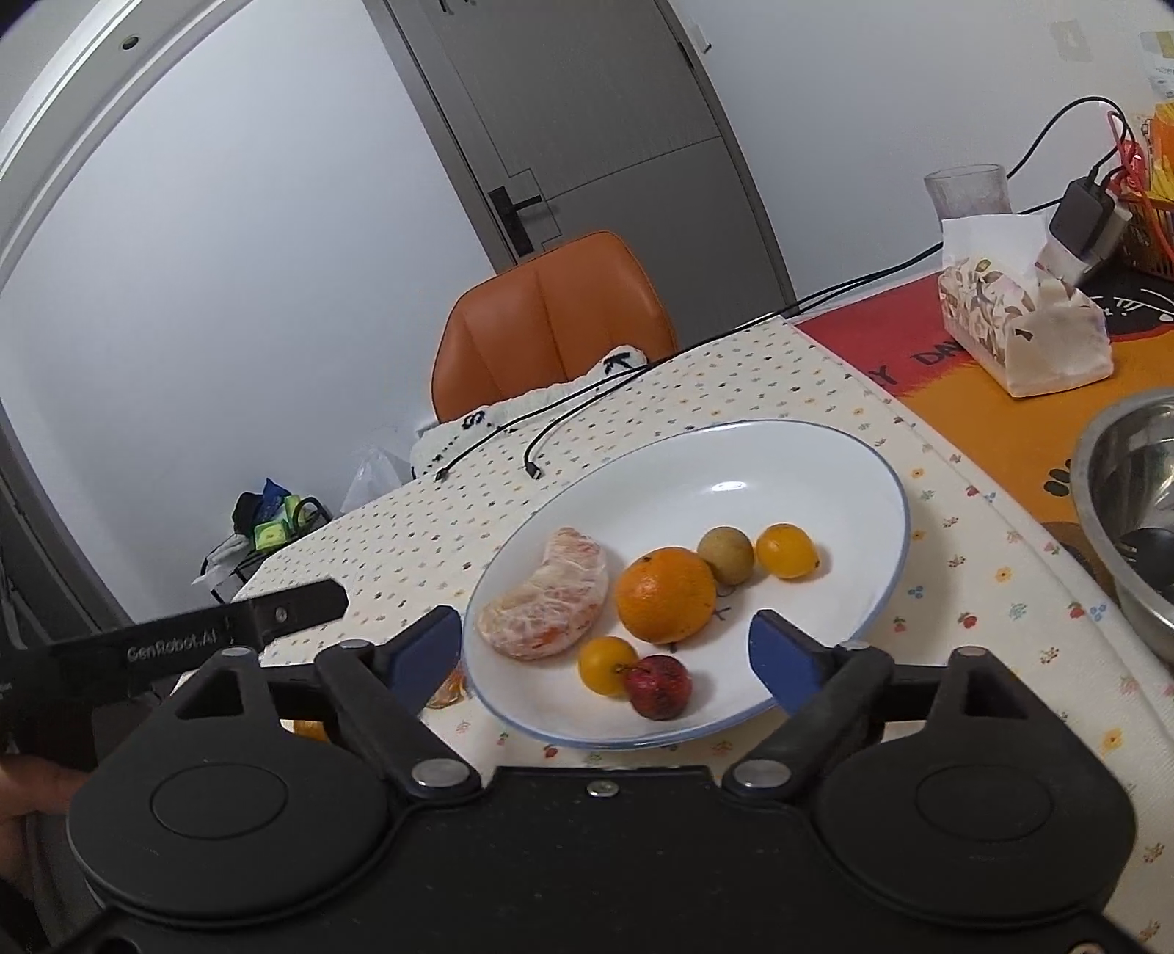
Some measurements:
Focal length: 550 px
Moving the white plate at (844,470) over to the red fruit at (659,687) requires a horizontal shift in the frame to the left.
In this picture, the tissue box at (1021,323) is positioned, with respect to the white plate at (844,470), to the right.
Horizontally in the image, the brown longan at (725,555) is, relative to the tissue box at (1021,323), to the left.
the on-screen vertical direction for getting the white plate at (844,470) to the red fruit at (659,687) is down
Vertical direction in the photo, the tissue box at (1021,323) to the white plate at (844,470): down.
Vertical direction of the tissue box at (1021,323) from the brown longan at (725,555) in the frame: up
